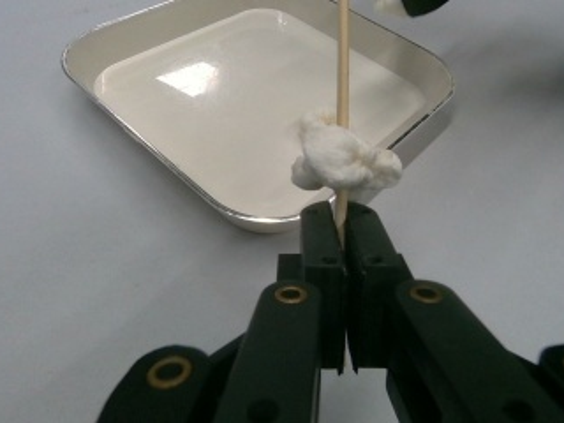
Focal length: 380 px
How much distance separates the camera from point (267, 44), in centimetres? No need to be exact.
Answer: 22 cm
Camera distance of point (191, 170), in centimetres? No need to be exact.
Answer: 17 cm
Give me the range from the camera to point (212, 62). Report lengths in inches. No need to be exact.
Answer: 8 in
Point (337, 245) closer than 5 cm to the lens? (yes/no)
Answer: No
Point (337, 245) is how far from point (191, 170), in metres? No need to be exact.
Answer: 0.10 m
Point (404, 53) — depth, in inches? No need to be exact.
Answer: 8 in
